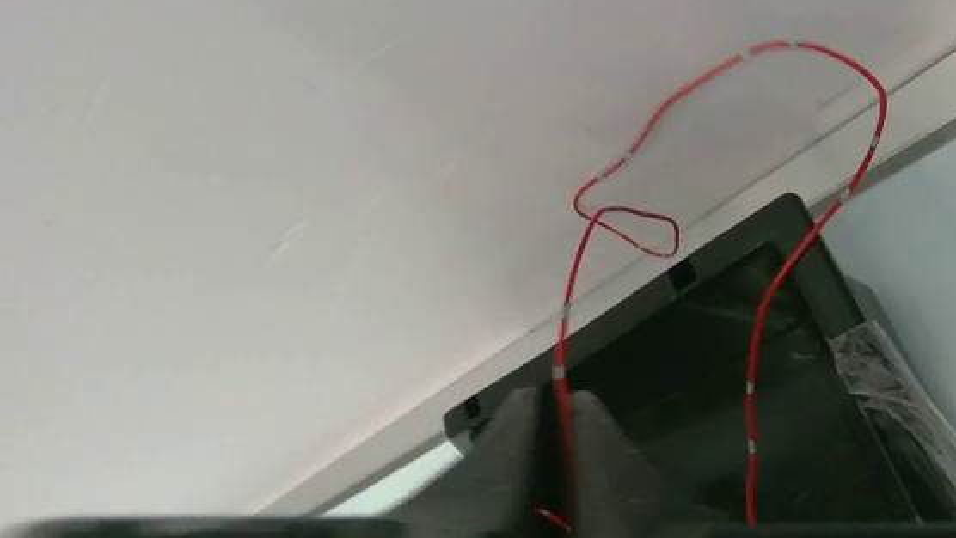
Which way, and how far, should the hand shift sideways to be centered on the black compartmented bin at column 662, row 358, in mm? Answer: Right: 34mm.
